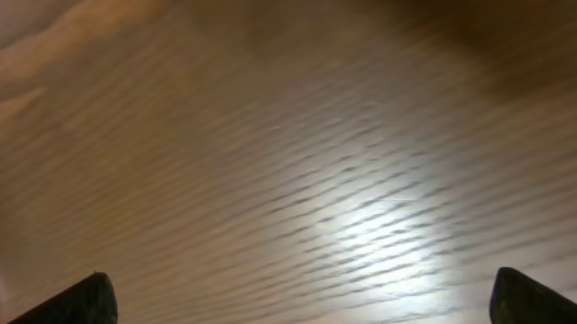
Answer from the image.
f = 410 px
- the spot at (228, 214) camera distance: 7.1 in.
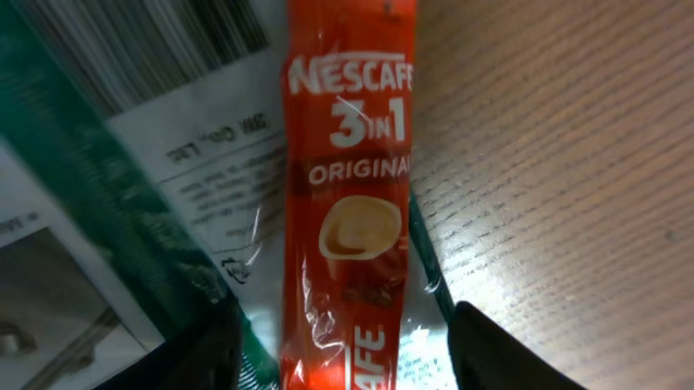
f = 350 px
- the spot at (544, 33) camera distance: 3.3 in.
